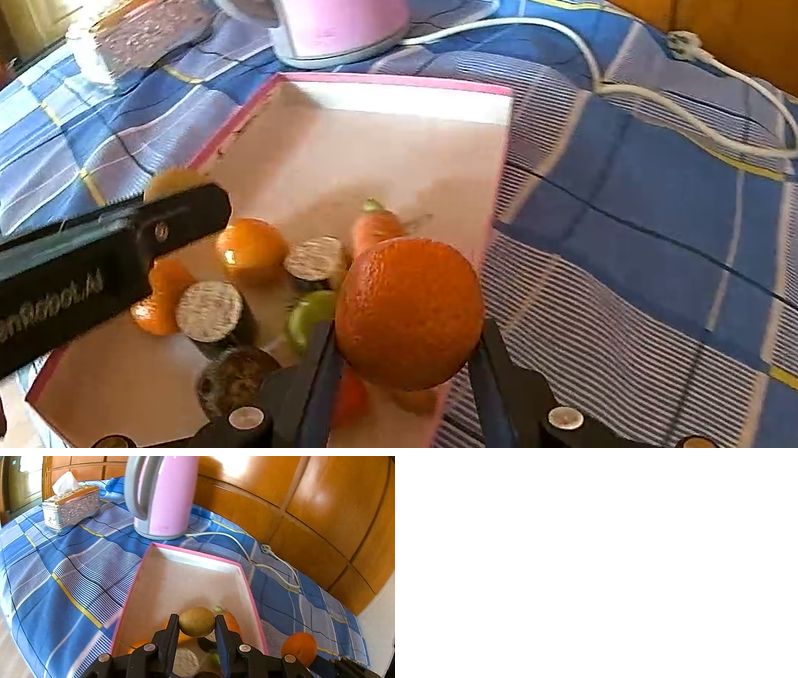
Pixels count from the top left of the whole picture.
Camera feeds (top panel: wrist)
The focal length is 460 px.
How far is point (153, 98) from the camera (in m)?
0.43
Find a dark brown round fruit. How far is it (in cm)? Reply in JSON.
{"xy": [236, 378], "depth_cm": 16.9}
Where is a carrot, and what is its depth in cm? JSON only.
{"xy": [381, 227], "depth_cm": 21.4}
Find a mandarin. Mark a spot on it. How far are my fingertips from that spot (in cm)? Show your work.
Where the fingertips would meet: at (407, 334), depth ≈ 12.9 cm
Mandarin: at (252, 250), depth ≈ 21.6 cm
Forward = object depth - fingertip depth = 21.6 - 12.9 = 8.7 cm
Right of the fingertips ≈ -7.5 cm
Down from the fingertips ≈ -1.6 cm
Straight-line distance = sqrt(forward^2 + right^2 + down^2) = sqrt(8.7^2 + (-7.5)^2 + (-1.6)^2) = 11.6 cm
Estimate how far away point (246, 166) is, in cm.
30.2
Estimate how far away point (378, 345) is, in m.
0.10
